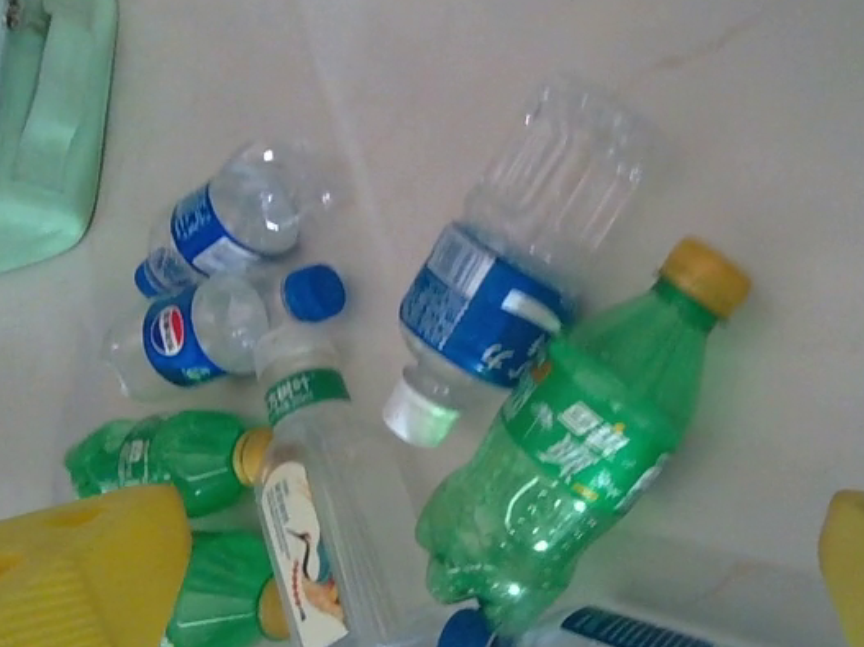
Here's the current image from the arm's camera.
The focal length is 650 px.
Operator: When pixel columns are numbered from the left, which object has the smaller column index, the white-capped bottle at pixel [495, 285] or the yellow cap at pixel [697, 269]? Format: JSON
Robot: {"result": "the white-capped bottle"}
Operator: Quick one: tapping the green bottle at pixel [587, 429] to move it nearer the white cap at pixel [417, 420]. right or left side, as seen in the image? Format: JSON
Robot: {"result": "right"}
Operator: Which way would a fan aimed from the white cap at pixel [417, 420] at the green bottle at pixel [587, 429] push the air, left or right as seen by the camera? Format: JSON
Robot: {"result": "right"}
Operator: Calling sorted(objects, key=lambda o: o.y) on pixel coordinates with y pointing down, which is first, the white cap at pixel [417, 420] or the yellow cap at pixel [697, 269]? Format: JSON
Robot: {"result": "the yellow cap"}
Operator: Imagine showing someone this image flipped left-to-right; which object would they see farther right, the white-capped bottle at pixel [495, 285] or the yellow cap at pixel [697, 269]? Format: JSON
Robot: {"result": "the white-capped bottle"}
